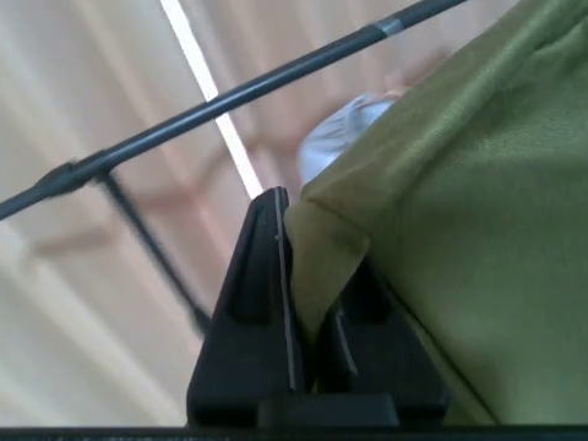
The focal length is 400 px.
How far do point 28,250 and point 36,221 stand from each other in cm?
5.5

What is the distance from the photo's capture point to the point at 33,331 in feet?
2.559

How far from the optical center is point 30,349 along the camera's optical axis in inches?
31.33

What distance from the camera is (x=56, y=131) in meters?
0.579

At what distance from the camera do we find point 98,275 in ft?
2.442

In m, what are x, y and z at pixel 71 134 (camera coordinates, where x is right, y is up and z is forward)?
(-0.340, 0.132, 0.582)

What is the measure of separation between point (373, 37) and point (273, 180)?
308 millimetres

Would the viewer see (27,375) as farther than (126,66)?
Yes

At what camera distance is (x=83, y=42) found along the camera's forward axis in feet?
1.851

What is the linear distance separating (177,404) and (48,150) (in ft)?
2.245

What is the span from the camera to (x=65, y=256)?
27.29 inches

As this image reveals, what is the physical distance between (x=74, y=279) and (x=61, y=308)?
0.293 ft

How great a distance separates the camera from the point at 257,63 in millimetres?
660

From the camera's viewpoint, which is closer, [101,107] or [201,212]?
[101,107]

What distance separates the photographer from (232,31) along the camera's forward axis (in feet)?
2.020

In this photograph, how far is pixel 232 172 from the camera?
694 mm

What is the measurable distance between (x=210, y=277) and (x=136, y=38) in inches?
18.83

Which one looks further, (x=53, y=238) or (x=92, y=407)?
(x=92, y=407)

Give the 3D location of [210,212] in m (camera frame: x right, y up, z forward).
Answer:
(-0.169, 0.016, 0.783)

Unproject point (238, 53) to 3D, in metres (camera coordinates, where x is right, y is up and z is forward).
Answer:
(-0.091, 0.266, 0.631)

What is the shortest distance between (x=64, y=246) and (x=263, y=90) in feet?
1.569
